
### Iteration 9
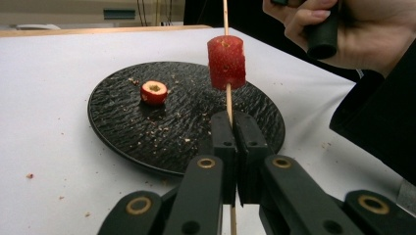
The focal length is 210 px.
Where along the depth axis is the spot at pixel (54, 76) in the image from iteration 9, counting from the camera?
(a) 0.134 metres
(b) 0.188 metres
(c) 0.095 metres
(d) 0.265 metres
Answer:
d

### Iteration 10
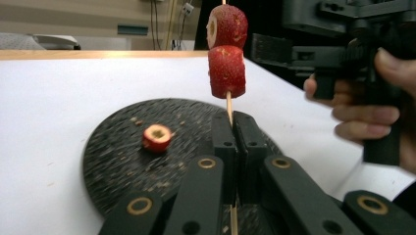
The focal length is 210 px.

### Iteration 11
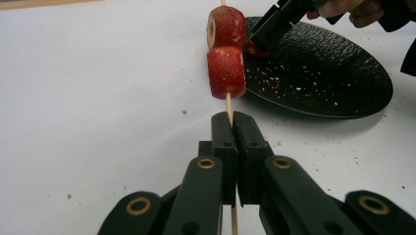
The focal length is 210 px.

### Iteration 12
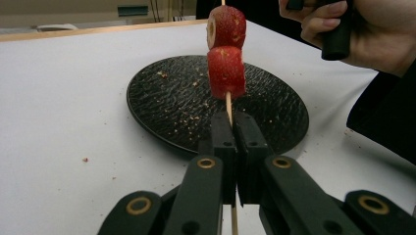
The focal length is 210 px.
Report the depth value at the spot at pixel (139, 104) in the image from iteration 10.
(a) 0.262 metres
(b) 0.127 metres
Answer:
a
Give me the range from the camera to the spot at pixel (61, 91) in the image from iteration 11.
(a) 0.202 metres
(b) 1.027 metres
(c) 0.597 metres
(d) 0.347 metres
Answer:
a
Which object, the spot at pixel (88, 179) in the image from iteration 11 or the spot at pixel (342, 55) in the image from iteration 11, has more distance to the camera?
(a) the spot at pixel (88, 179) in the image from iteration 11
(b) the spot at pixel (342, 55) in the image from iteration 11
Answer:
b
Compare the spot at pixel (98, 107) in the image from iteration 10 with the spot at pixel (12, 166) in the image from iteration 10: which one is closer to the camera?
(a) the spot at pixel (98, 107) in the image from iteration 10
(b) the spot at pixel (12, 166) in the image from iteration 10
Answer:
b
